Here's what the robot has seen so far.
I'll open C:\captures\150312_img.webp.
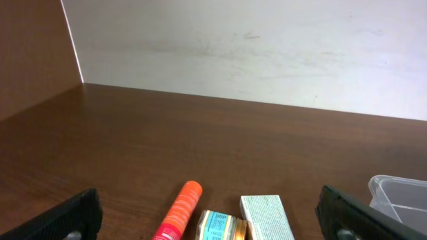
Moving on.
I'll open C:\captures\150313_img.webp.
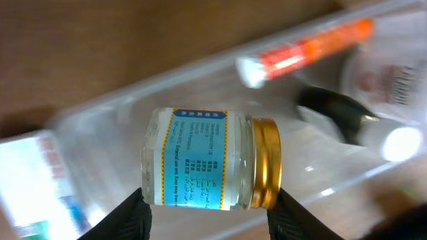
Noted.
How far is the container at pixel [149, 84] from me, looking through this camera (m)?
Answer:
0.232 m
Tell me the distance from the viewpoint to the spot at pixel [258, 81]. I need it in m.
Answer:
0.243 m
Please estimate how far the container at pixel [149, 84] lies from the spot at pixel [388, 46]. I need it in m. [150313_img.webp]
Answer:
0.285 m
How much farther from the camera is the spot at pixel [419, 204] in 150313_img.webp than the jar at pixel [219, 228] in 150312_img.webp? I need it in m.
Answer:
0.115 m
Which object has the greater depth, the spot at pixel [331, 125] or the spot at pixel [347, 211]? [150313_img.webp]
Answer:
The spot at pixel [347, 211]
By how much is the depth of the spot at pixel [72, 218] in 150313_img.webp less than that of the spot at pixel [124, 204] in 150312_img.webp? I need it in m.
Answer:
0.076 m
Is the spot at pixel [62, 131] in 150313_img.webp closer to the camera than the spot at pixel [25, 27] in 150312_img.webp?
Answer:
Yes
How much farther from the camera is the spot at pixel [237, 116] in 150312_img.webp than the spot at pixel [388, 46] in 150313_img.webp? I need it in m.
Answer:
0.278 m
